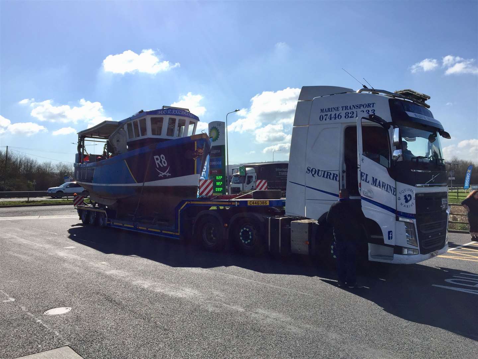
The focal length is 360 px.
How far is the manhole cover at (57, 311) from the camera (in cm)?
488.7
